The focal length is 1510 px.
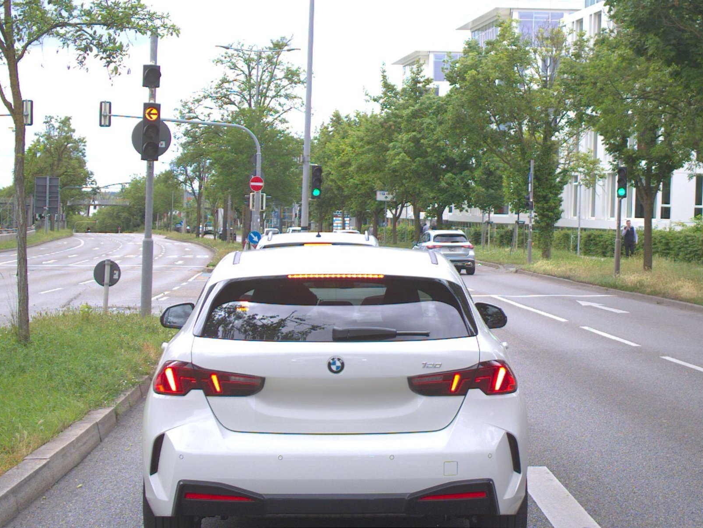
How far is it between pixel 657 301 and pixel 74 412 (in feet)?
81.6

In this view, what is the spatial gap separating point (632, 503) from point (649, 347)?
495 inches

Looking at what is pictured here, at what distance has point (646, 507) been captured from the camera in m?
8.62

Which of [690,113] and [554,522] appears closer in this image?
[554,522]

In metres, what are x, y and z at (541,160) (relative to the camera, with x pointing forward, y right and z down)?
(64.27, 8.12, -4.40)

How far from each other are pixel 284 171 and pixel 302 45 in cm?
1610

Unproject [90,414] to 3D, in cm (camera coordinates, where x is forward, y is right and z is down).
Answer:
(1131, -196, 112)

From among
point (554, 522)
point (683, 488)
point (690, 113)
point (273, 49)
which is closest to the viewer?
point (554, 522)

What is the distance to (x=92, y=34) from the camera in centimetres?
1535

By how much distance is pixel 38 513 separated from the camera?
8.26 metres

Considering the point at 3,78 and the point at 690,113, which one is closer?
the point at 3,78

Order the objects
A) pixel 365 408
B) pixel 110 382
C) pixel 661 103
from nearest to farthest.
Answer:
pixel 365 408, pixel 110 382, pixel 661 103

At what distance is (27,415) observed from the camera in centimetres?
1059

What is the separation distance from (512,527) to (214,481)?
4.55ft

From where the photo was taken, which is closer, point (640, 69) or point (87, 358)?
point (87, 358)

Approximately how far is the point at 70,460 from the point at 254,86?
221 feet

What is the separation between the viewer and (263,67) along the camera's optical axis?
257 ft

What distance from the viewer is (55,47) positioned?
15.6 meters

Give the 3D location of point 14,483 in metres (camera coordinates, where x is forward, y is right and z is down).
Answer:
(8.50, -1.90, 1.23)

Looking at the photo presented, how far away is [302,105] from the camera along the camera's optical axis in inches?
3122

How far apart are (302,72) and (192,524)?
71927 millimetres

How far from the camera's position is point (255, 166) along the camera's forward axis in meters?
64.8

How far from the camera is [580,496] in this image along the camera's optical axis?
9018 mm
